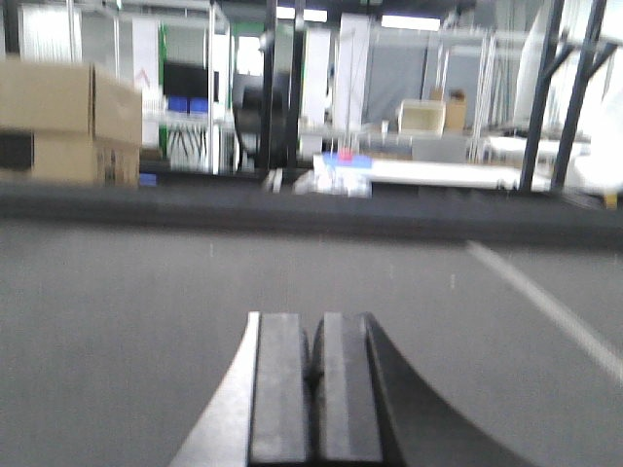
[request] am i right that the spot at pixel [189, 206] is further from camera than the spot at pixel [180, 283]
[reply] Yes.
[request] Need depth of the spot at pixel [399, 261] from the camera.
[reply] 32.8 inches.
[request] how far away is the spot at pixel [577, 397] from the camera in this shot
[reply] 18.2 inches.
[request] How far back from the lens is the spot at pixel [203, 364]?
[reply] 18.9 inches.
